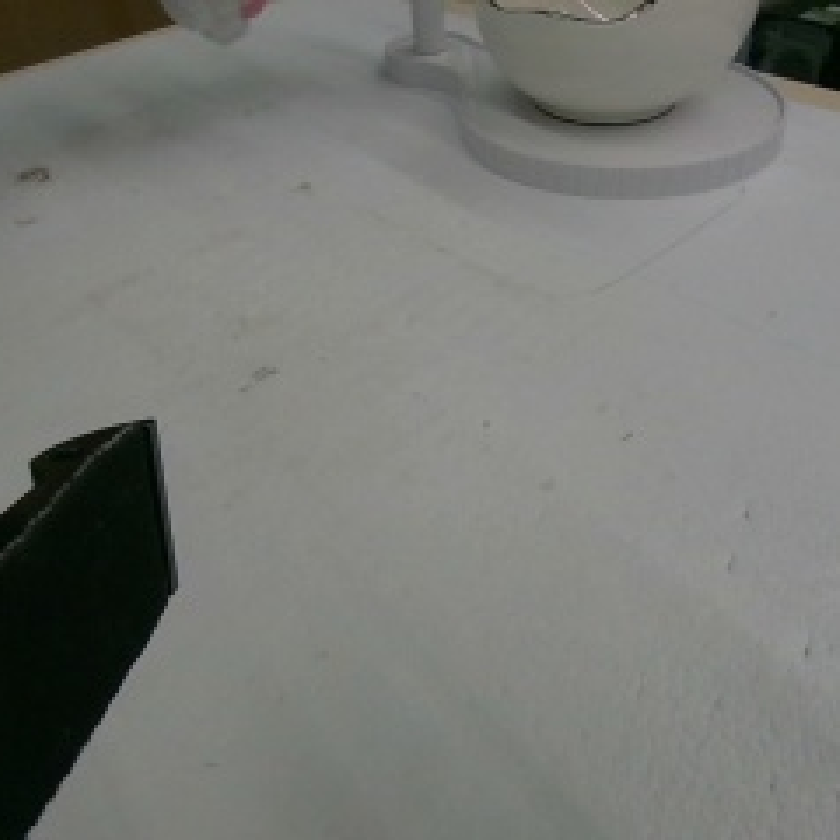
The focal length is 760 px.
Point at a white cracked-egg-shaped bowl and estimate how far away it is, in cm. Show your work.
Pixel: (614, 54)
Opposite edges: (495, 63), (726, 63)
Span in the image = 726 - 495 = 231 px
Real span ≈ 10.7 cm
Depth = focal length × real span / span in the image = 760 × 10.7 / 231 = 35.2 cm
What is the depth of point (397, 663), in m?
0.184
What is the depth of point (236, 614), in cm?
19.6
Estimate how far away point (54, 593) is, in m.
0.068
